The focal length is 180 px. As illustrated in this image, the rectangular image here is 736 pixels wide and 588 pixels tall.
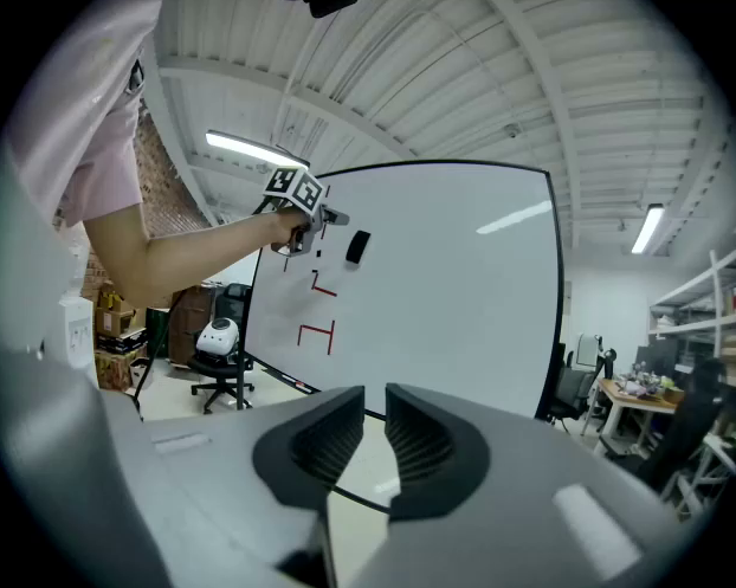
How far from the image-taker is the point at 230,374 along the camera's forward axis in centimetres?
119.6

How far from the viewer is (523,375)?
1.191 ft

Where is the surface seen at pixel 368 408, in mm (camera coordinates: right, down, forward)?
(0, 367, 510)

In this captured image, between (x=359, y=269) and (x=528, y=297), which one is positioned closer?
(x=528, y=297)

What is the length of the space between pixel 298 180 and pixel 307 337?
523mm

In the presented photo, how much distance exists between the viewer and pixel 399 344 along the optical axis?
0.51 metres

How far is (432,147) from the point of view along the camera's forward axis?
1.56m

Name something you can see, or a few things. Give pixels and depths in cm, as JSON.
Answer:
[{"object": "eraser", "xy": [357, 245], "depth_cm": 59.5}]

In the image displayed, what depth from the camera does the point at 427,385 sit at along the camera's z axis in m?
0.46

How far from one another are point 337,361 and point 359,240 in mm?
415

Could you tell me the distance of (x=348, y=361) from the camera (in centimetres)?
55.9

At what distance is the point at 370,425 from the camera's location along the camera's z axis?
5.046 feet

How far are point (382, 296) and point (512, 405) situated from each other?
1.646ft

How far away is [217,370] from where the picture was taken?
45.05 inches

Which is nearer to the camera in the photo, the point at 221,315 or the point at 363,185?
the point at 363,185

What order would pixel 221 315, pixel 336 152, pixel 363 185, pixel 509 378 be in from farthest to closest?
pixel 336 152 > pixel 221 315 > pixel 363 185 > pixel 509 378

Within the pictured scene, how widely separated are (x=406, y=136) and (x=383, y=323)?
203.2cm

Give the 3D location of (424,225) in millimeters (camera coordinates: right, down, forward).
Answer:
(176, -217, 525)
